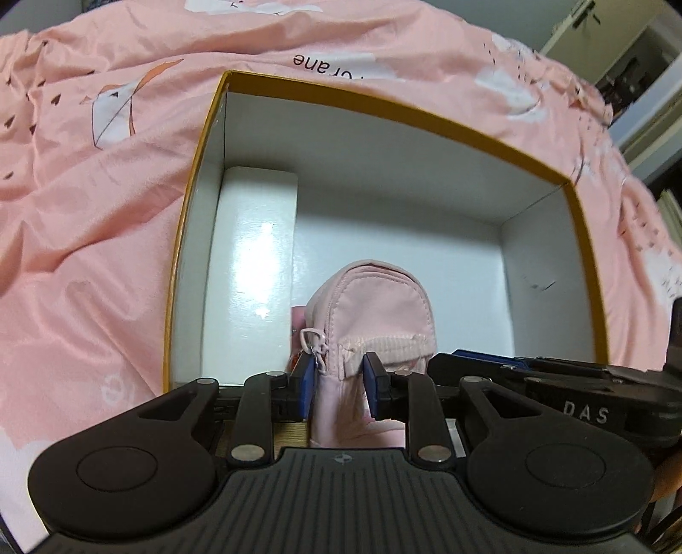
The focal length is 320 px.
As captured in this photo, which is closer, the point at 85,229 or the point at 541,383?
the point at 541,383

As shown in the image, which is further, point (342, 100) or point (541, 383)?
point (342, 100)

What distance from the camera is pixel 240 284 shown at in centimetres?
20.0

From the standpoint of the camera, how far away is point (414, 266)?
0.913 feet

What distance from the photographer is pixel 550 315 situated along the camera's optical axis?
25.3 cm

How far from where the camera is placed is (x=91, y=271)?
160 mm

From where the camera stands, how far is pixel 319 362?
14.7cm

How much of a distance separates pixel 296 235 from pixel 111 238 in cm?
14.7

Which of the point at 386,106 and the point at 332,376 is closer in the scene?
the point at 332,376

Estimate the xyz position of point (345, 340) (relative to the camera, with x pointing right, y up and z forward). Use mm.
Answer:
(1, -28, 157)

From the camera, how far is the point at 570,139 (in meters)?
0.56

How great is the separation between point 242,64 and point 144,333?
0.971 feet

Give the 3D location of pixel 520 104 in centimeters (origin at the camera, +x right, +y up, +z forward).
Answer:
(34.8, 35.4, 47.7)

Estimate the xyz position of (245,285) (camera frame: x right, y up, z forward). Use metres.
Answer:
(-0.064, -0.001, 0.201)

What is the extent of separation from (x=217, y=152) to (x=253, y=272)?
8.2 centimetres

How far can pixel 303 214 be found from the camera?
25.6 cm

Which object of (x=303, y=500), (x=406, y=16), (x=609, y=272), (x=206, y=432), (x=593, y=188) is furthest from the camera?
(x=593, y=188)

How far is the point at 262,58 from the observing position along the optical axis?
0.30 metres

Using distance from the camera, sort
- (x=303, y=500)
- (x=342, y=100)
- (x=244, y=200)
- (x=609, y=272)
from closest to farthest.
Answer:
1. (x=303, y=500)
2. (x=342, y=100)
3. (x=244, y=200)
4. (x=609, y=272)

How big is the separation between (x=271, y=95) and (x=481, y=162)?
6.49 inches

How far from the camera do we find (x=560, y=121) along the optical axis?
1.891ft

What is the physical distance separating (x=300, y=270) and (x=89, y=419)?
7.11 inches

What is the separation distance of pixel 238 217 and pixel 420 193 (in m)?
0.16
